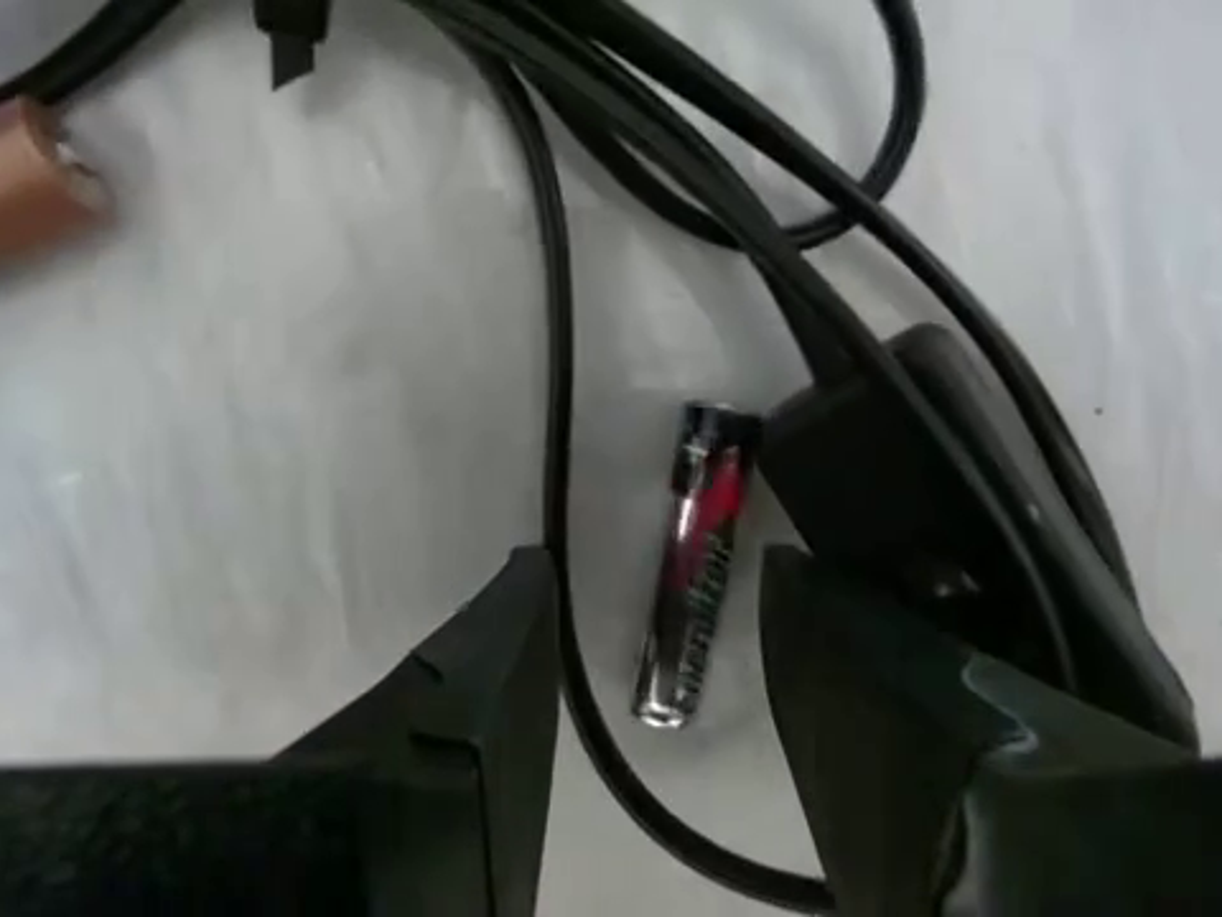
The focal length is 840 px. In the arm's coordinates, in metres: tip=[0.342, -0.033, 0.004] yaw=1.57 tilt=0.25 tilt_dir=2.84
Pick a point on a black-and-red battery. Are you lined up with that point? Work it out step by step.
Black-and-red battery: pixel (691, 561)
Going straight down, the gripper lands at: (659, 579)
Offset right in the image ≈ 0.004 m
Offset up in the image ≈ 0.003 m
Image right, in the arm's axes = (cos(yaw), sin(yaw)) = (cos(1.57), sin(1.57)) = (0.001, 1.000)
Image up, in the arm's axes = (-sin(yaw), cos(yaw)) = (-1.000, 0.001)
Move = offset right * image right + offset up * image up = 0.004 * (0.001, 1.000) + 0.003 * (-1.000, 0.001) = (-0.003, 0.004) m
New position = tip + move = (0.342, -0.033) + (-0.003, 0.004) = (0.339, -0.029) m
Length of the move = sqrt((-0.003)^2 + 0.004^2) = 0.005 m
Lined up (within 0.02 m)? 0.005 < 0.02, so yes
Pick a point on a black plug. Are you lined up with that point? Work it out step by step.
Black plug: pixel (935, 497)
Going straight down, the gripper lands at: (659, 579)
Offset right in the image ≈ 0.031 m
Offset up in the image ≈ 0.015 m
Image right, in the arm's axes = (cos(yaw), sin(yaw)) = (cos(1.57), sin(1.57)) = (0.001, 1.000)
Image up, in the arm's axes = (-sin(yaw), cos(yaw)) = (-1.000, 0.001)
Move = offset right * image right + offset up * image up = 0.031 * (0.001, 1.000) + 0.015 * (-1.000, 0.001) = (-0.015, 0.031) m
New position = tip + move = (0.342, -0.033) + (-0.015, 0.031) = (0.327, -0.002) m
Length of the move = sqrt((-0.015)^2 + 0.031^2) = 0.034 m
Lined up (within 0.02 m)? 0.034 >= 0.02, so no
